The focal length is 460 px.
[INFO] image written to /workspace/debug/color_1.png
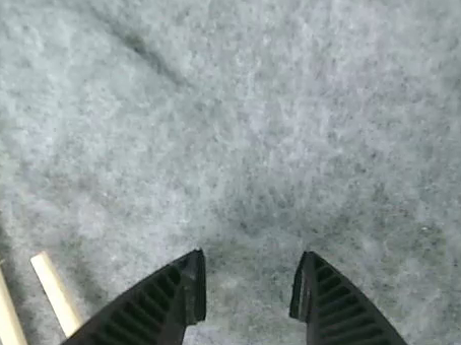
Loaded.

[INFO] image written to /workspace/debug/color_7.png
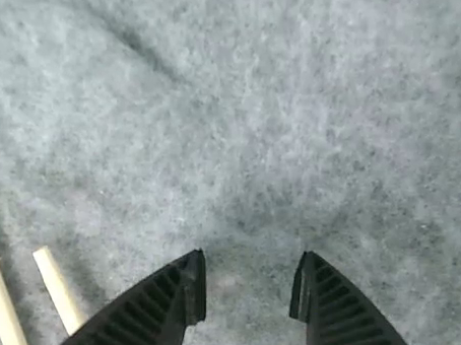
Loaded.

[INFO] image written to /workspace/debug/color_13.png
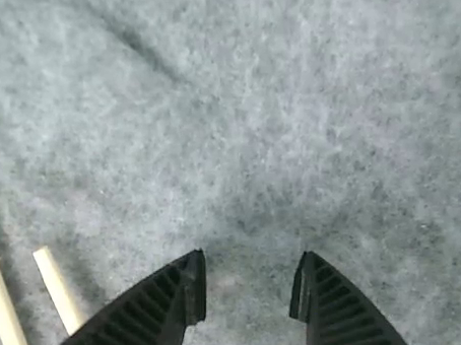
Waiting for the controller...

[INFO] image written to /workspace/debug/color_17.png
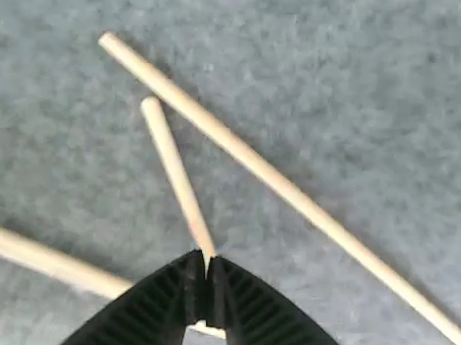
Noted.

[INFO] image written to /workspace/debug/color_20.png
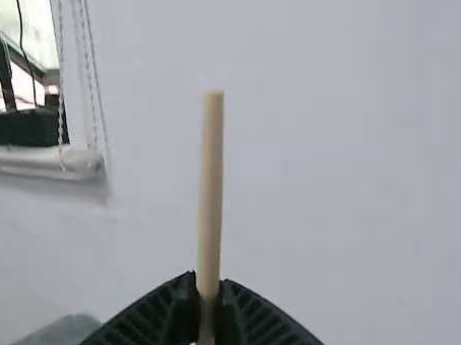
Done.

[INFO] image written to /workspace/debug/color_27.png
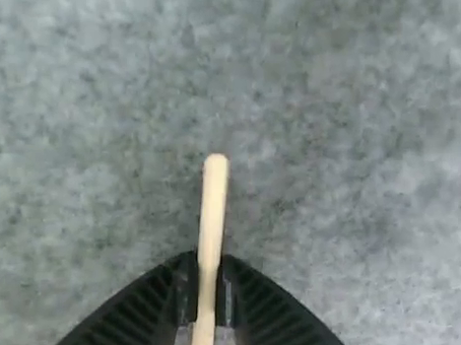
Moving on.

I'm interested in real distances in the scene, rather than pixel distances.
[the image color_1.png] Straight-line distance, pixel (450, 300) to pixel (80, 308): 0.108 meters.
